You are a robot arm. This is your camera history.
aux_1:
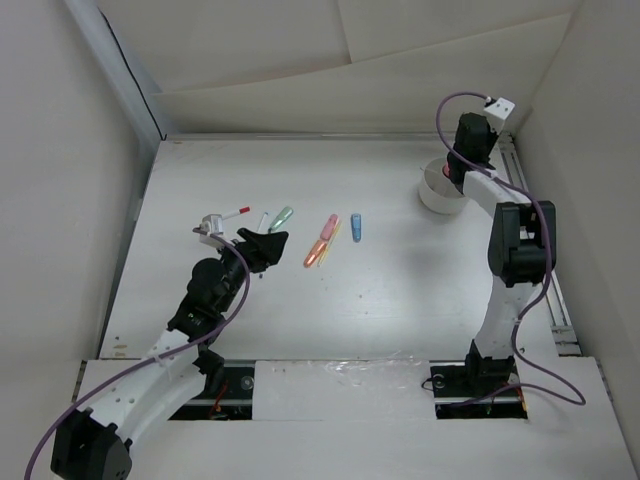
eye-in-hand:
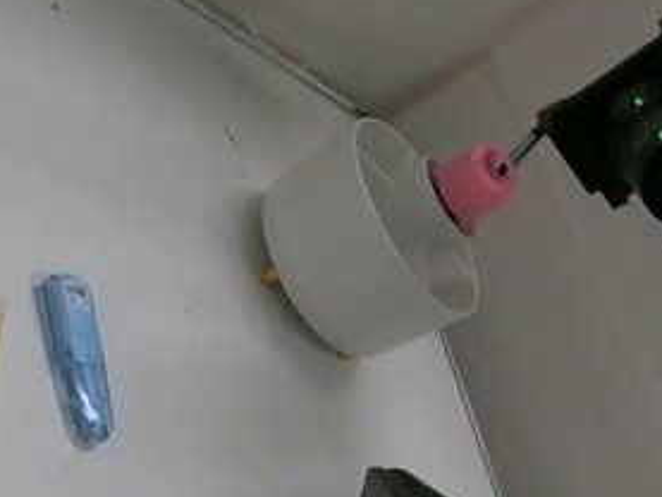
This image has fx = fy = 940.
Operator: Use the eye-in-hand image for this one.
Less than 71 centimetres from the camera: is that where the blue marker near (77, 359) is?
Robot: Yes
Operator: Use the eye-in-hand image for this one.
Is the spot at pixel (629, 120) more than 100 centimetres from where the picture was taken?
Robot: No
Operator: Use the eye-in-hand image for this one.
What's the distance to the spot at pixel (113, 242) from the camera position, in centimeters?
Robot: Approximately 50.8 centimetres
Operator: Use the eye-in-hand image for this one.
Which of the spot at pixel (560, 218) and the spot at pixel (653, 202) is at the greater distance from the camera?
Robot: The spot at pixel (560, 218)
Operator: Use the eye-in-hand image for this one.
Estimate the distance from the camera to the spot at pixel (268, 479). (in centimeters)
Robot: Approximately 52.4 centimetres
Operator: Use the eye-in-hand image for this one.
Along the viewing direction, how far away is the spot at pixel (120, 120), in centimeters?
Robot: Approximately 57.6 centimetres
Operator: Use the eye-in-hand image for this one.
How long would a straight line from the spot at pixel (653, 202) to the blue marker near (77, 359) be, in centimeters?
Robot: Approximately 31.5 centimetres
